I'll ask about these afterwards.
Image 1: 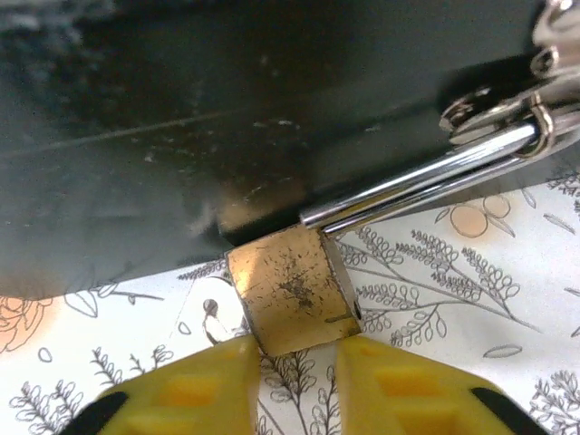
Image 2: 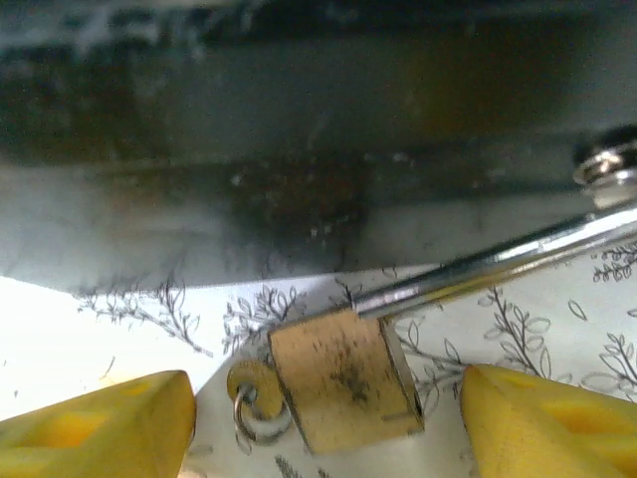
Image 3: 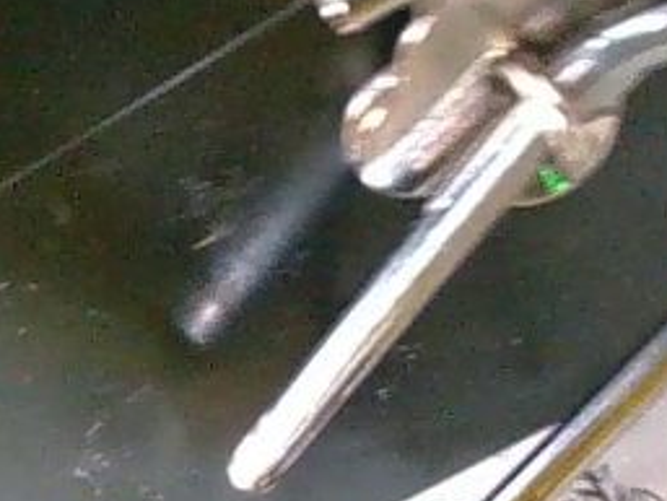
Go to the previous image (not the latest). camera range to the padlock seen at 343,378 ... 84 mm.
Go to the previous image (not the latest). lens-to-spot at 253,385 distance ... 95 mm.
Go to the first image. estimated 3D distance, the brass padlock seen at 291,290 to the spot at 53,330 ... 69 mm.
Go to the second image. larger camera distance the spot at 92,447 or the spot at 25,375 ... The spot at 25,375.
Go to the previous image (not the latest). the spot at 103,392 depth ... 78 mm.
